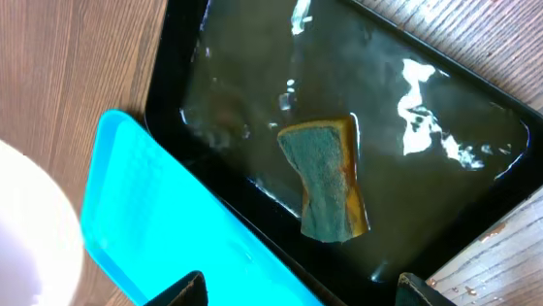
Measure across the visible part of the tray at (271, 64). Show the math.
Real span ~ 27.8 cm
Opposite edges: (161, 34), (481, 233)
Span in pixels = sqrt((481 - 161)**2 + (233 - 34)**2) = 377 px
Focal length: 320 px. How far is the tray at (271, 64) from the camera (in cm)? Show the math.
Distance from the camera = focal length * real span / span in pixels = 320 * 27.8 / 377 = 23.6 cm
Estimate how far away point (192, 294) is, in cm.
8.3
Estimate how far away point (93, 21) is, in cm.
34.2
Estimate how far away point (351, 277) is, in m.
0.284
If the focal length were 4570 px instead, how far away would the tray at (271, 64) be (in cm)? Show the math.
Distance from the camera = focal length * real span / span in pixels = 4570 * 27.8 / 377 = 337.0 cm
